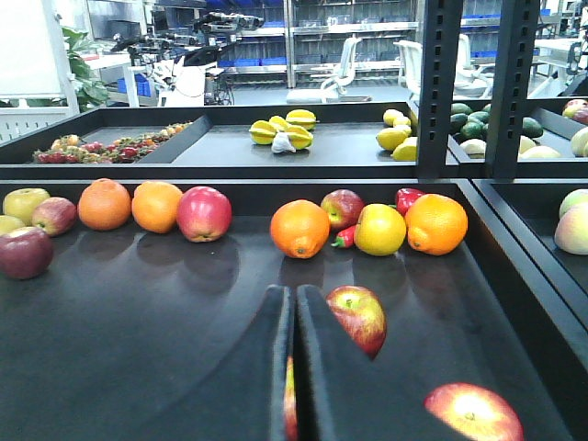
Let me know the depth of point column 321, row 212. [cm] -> The depth of point column 321, row 212 is 72.2 cm.
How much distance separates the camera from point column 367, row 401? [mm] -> The camera is separated from point column 367, row 401 by 69 mm.
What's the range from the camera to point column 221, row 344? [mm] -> The camera sees point column 221, row 344 at a depth of 545 mm.
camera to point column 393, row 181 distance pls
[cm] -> In this image, the depth of point column 393, row 181 is roughly 86.4 cm.
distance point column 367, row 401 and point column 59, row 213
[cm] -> Measured in 3D, the distance from point column 367, row 401 to point column 59, row 213 is 88.5 cm.
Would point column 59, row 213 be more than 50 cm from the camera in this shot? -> Yes.
